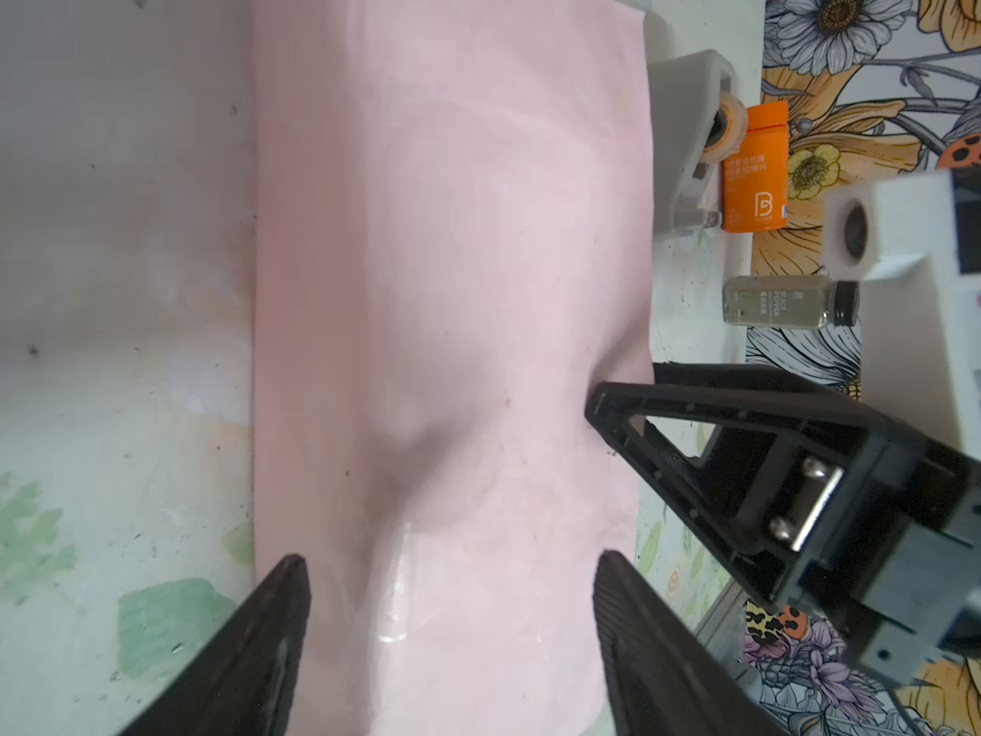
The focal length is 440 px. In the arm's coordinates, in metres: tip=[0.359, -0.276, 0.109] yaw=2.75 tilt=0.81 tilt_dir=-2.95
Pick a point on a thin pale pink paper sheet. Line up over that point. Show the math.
Thin pale pink paper sheet: at (455, 140)
Spot straight below the gripper: (383, 537)
Gap right in the picture ≈ 0.012 m
Gap up in the picture ≈ 0.092 m
Picture right, in the arm's axes = (cos(yaw), sin(yaw)) = (cos(2.75), sin(2.75)) = (-0.924, 0.382)
Picture up, in the arm's axes = (-sin(yaw), cos(yaw)) = (-0.382, -0.924)
Move = gap right · picture right + gap up · picture up = 0.012 · (-0.924, 0.382) + 0.092 · (-0.382, -0.924) = (-0.046, -0.080) m
New position = tip + move = (0.359, -0.276) + (-0.046, -0.080) = (0.313, -0.356) m
Distance to move = √((-0.046)² + (-0.080)²) = 0.092 m
Lined up before the move (within 0.02 m)? 0.092 ≥ 0.02, so no
